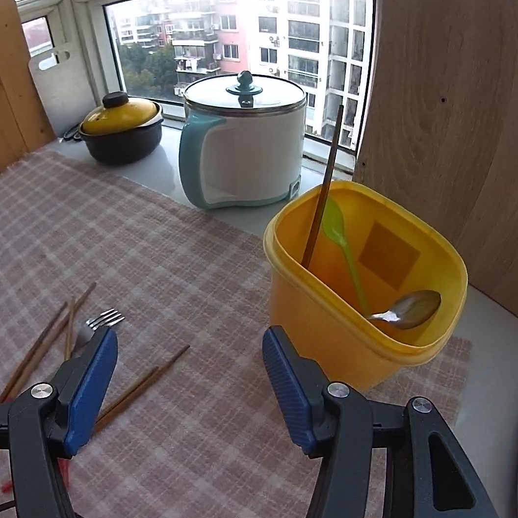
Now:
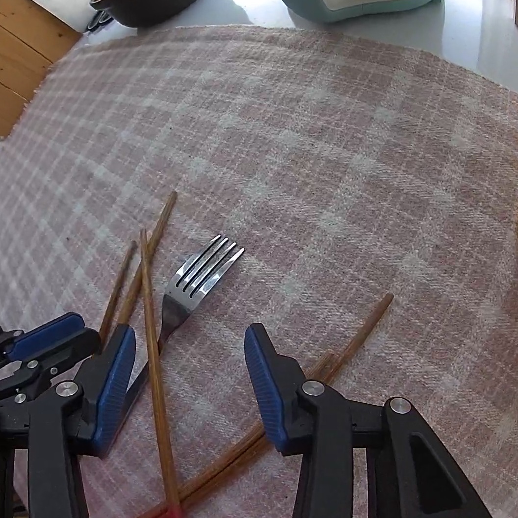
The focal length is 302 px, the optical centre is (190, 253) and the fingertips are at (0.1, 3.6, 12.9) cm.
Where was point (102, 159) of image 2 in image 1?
[54, 249]
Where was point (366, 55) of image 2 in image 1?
[218, 233]
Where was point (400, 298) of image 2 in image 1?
[193, 348]
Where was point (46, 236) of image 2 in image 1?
[1, 283]
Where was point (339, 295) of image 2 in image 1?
[165, 343]
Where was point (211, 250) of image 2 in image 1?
[107, 314]
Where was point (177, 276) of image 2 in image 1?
[86, 324]
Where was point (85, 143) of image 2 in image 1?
[43, 233]
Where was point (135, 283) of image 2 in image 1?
[63, 322]
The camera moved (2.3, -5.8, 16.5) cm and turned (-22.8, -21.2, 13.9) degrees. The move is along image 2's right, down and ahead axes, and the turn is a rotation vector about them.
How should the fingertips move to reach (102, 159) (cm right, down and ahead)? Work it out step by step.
In image 1: (54, 249)
Lens distortion: too large to triangulate
Depth ~ 26.0 cm
Right of the camera ~ -8.1 cm
Down from the camera ~ -8.7 cm
From the fingertips = (right, down, depth) - fingertips = (-8.1, -8.7, 26.0) - (0.1, 3.6, 12.9) = (-8.2, -12.3, 13.1) cm
Between the fingers? no
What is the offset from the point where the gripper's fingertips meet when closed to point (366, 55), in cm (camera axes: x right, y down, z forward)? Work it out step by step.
In image 1: (218, 233)
Lens distortion: too large to triangulate
Depth ~ 14.6 cm
Right of the camera ~ 12.0 cm
Down from the camera ~ -13.5 cm
From the fingertips = (right, down, depth) - fingertips = (12.0, -13.5, 14.6) - (0.1, 3.6, 12.9) = (11.9, -17.1, 1.7) cm
Between the fingers? no
